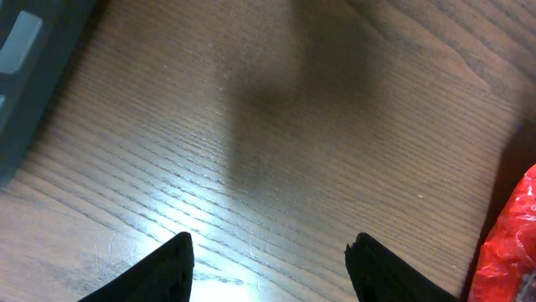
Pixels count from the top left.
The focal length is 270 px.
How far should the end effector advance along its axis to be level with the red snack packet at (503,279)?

4.9 cm.

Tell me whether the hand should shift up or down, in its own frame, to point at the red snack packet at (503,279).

Down.

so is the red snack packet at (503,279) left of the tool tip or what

No.

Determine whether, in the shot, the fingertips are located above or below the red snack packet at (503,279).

Above.

